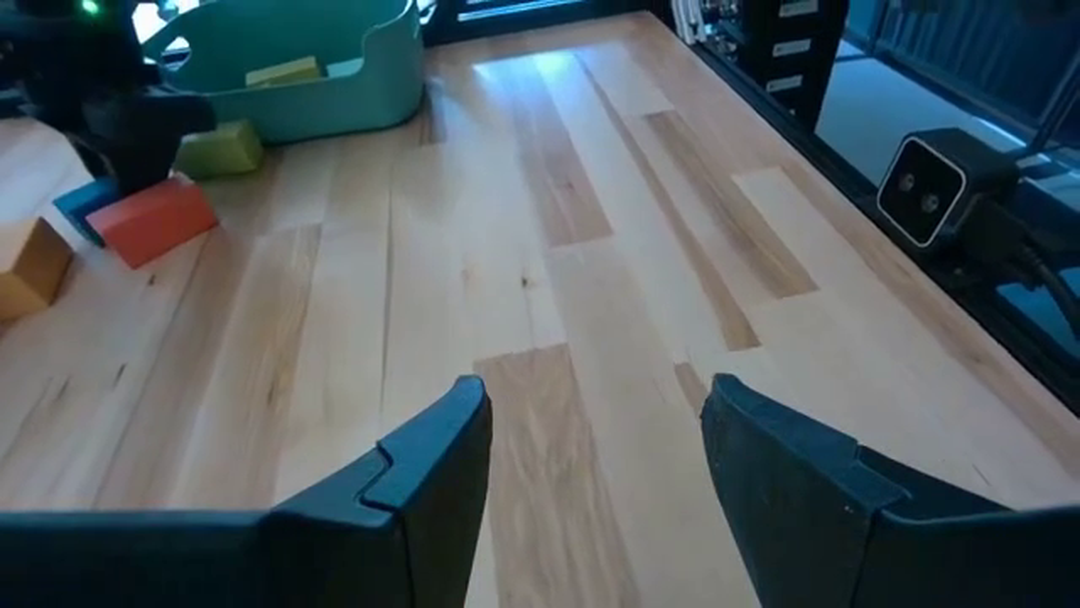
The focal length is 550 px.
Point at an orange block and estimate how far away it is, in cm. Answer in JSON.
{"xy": [162, 217], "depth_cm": 34.6}
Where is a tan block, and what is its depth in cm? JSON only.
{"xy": [36, 250], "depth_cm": 33.0}
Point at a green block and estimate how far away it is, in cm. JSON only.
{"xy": [220, 152], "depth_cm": 40.7}
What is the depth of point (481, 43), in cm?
57.0
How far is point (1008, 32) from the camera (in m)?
1.783
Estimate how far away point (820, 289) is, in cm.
27.8
